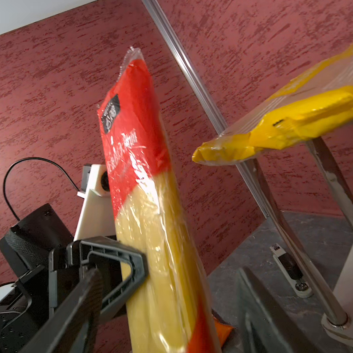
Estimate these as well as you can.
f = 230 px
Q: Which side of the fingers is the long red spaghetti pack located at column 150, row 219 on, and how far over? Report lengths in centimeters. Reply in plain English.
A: The arm's lateral step to align the jaws with the long red spaghetti pack located at column 150, row 219 is 1 cm left.
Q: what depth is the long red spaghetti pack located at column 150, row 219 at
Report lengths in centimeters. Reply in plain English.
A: The depth of the long red spaghetti pack located at column 150, row 219 is 16 cm.
